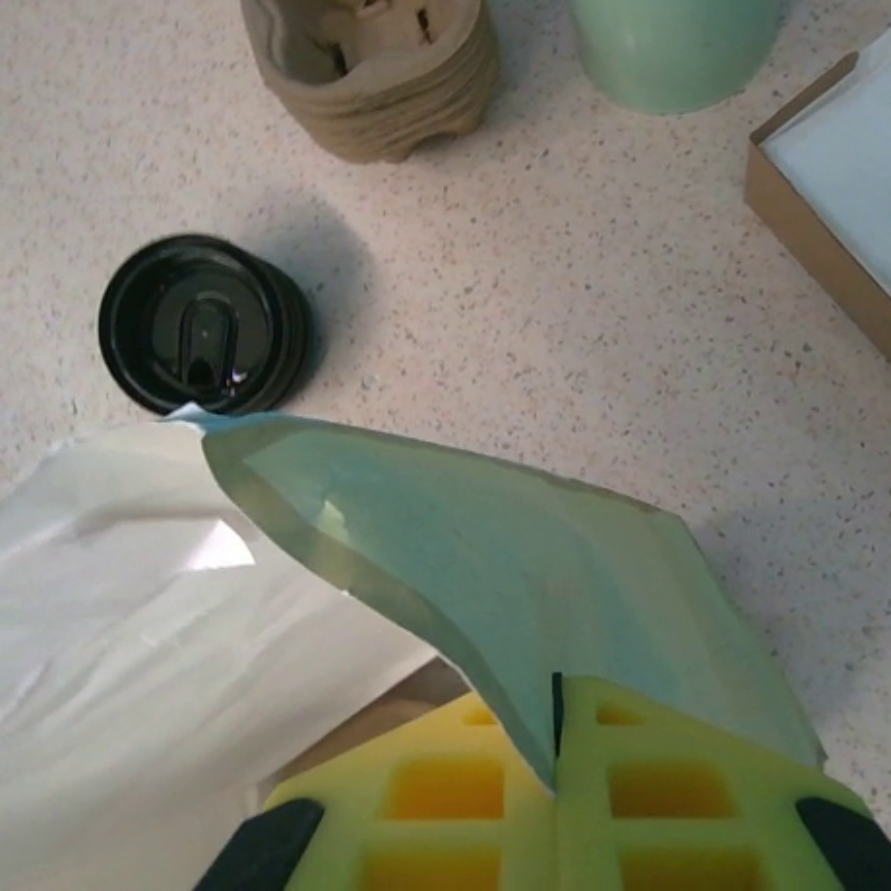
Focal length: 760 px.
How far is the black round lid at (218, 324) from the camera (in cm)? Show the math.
Real span ≈ 9.7 cm
Opposite edges: (99, 324), (308, 324)
Span in the image = 308 - 99 = 209 px
Distance = focal length · real span / span in the image = 760 · 9.7 / 209 = 35.3 cm
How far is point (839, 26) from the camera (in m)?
0.380
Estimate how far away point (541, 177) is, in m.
0.400
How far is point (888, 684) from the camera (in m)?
0.322
